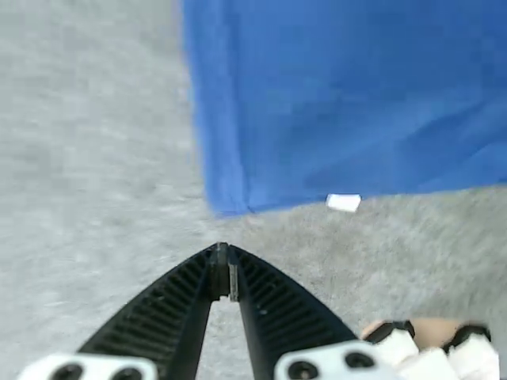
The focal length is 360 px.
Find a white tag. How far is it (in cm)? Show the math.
Location: (342, 203)
Endpoints: (325, 203), (360, 203)
Size in pixels = 360 - 325 = 35 px
Real size ≈ 1.8 cm
Distance from the camera = focal length × real size / size in pixels = 360 × 1.8 / 35 = 18.5 cm
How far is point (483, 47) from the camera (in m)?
0.15
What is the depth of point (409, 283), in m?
0.21
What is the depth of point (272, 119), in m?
0.16
